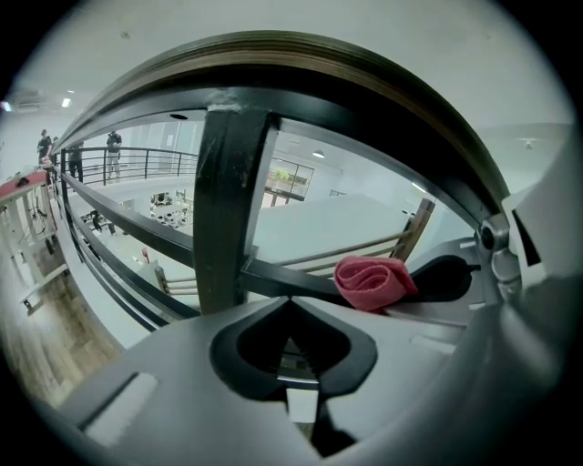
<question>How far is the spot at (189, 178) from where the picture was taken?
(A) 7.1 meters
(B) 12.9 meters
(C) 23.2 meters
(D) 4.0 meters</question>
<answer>D</answer>
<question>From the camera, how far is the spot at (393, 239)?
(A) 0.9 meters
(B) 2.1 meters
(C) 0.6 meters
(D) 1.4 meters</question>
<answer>D</answer>
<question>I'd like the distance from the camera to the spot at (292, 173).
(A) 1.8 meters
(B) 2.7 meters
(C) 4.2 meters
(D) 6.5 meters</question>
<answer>D</answer>
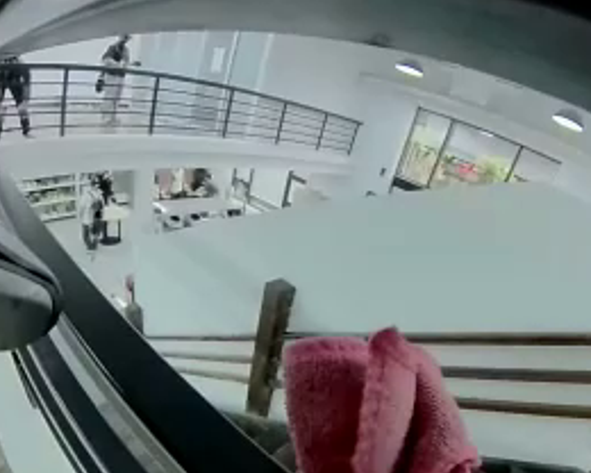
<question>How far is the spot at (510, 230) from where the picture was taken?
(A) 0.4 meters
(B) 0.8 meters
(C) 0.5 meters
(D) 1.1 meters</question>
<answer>D</answer>
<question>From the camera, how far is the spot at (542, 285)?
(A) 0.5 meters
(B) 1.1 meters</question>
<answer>B</answer>
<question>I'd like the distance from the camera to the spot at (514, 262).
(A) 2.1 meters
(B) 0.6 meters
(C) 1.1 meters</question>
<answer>C</answer>
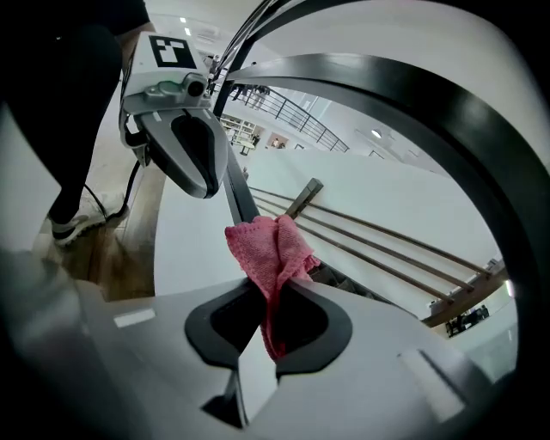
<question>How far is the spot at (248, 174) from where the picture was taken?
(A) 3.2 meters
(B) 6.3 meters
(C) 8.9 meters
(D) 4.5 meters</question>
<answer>A</answer>
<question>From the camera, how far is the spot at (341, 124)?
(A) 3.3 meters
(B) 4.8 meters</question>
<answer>B</answer>
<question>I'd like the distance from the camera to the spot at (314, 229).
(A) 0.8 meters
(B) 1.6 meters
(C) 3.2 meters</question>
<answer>B</answer>
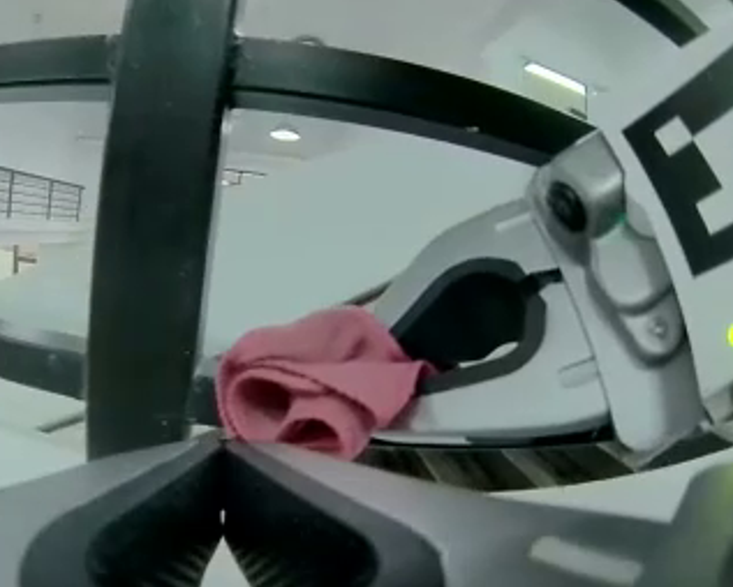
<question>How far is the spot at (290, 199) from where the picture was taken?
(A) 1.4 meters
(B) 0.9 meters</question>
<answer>A</answer>
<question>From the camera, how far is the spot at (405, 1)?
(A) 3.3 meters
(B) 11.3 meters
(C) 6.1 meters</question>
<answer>A</answer>
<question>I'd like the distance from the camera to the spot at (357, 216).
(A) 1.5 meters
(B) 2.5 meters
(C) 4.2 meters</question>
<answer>A</answer>
